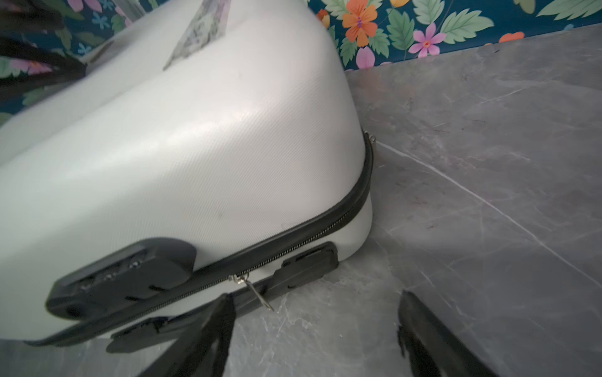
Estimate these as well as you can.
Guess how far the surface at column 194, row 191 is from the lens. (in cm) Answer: Measured from the camera, the surface at column 194, row 191 is 9.7 cm away.
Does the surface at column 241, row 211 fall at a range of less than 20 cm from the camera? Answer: yes
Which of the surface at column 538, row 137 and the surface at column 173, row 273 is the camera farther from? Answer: When the surface at column 538, row 137 and the surface at column 173, row 273 are compared by camera distance, the farther is the surface at column 538, row 137.
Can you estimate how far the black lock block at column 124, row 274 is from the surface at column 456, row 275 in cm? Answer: The actual distance between the surface at column 456, row 275 and the black lock block at column 124, row 274 is close to 23.8 cm.
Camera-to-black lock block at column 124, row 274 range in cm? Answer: Measured from the camera, the black lock block at column 124, row 274 is 10.5 cm away.
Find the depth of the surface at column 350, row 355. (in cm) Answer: Judging by eye, the surface at column 350, row 355 is 18.2 cm from the camera.
